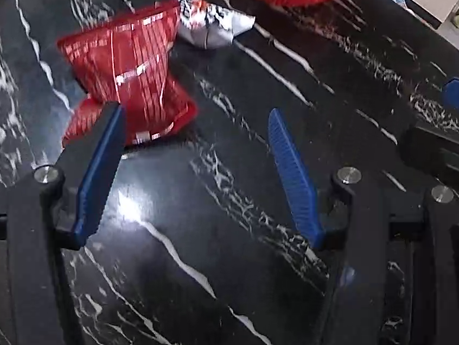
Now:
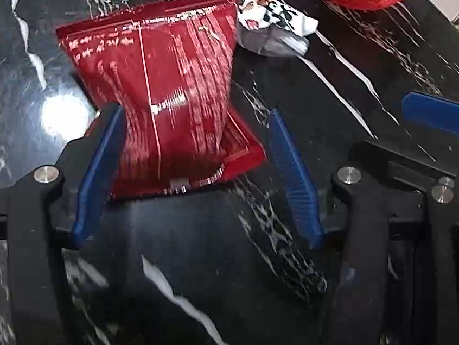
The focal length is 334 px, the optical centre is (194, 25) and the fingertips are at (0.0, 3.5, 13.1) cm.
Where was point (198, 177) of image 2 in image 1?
[154, 129]
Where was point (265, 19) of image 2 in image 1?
[205, 20]
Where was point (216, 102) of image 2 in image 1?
[157, 73]
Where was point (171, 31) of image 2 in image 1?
[131, 32]
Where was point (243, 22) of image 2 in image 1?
[188, 24]
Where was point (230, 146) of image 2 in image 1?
[173, 104]
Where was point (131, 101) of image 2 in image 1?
[105, 79]
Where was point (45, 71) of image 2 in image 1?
[52, 73]
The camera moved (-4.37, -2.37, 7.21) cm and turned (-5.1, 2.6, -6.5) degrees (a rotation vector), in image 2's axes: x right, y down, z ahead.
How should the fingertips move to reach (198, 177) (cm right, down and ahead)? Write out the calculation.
Same point in image 1: (154, 129)
Lens distortion: too large to triangulate
Depth by eye ~ 13.9 cm
Right of the camera ~ 0.2 cm
Down from the camera ~ 6.9 cm
Offset = (right, down, depth) - fingertips = (0.2, 6.9, 13.9) - (0.0, 3.5, 13.1) = (0.2, 3.4, 0.8) cm
Would the fingertips close on that exact spot? no
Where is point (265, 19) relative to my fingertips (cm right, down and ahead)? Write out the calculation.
Same point in image 1: (205, 20)
Lens distortion: small
With the camera's turn undone = (205, 20) rotated by (5.1, -2.6, 6.5) degrees = (192, -9)
Parallax in x = 192 - 265 = -73 px
Pixels from centre = 192 - 194 = -2 px
Depth = (focal length * move right - pixels from centre * move ahead) / parallax = (334 * (-4.37) - (-2) * 7.21) / (-73) = (-1459.58 - (-14.42)) / (-73) = -1445.16 / (-73) = 19.8 cm
Right of the camera = (x - centre x) * depth / focal length = (265 - 194) * 19.8 / 334 = 4.2 cm
Down from the camera = (y - centre y) * depth / focal length = (19 - 25) * 19.8 / 334 = -0.4 cm
Offset = (right, down, depth) - fingertips = (4.2, -0.4, 19.8) - (0.0, 3.5, 13.1) = (4.2, -3.9, 6.7) cm
Would the fingertips close on that exact spot? no
